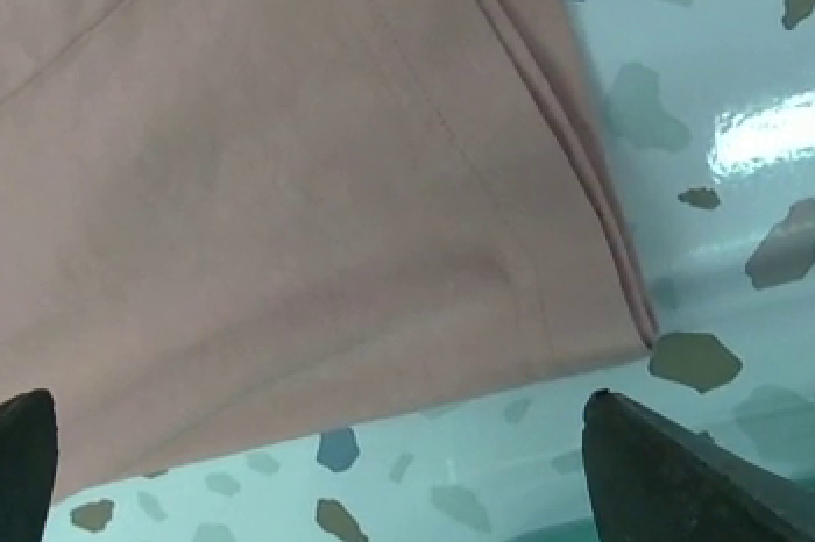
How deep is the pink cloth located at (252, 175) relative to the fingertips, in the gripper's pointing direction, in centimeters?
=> 8.8 centimeters in the pointing direction.
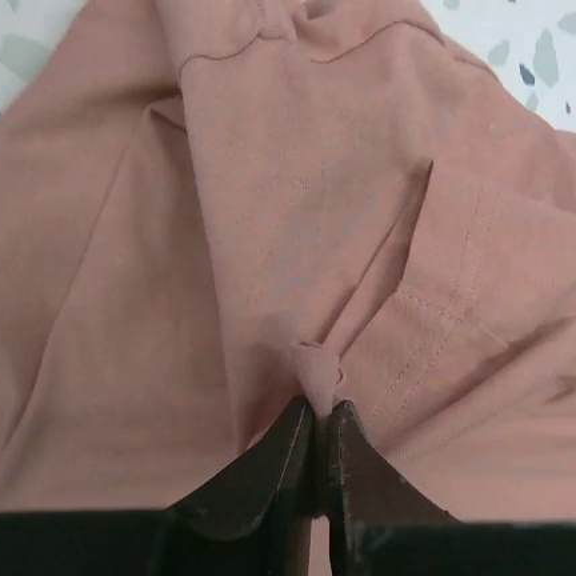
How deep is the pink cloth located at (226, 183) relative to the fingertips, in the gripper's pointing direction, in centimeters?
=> 6.3 centimeters in the pointing direction.
